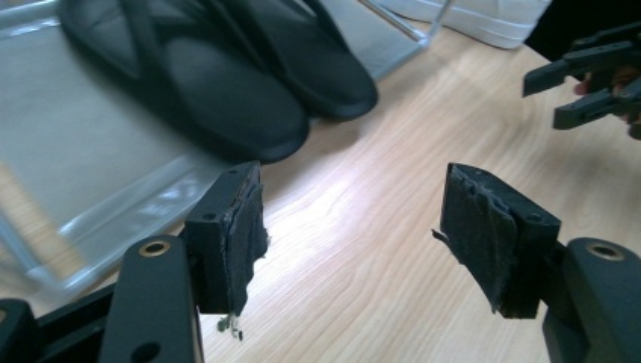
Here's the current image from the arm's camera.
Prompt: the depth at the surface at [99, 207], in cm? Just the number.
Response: 22.6

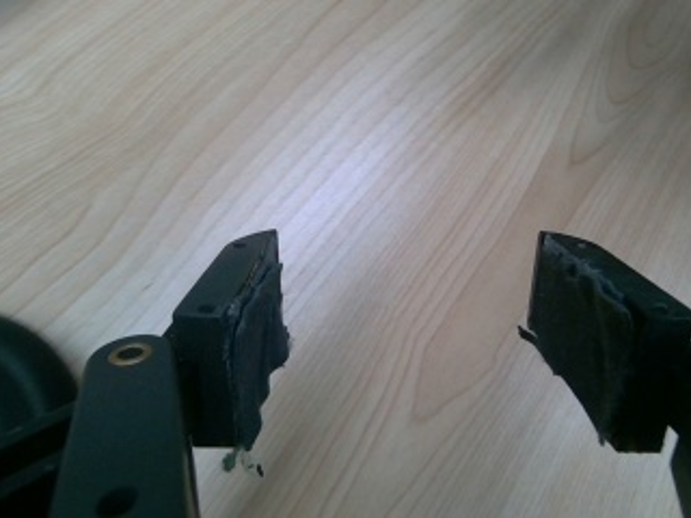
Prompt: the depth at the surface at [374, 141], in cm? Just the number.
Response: 18.7

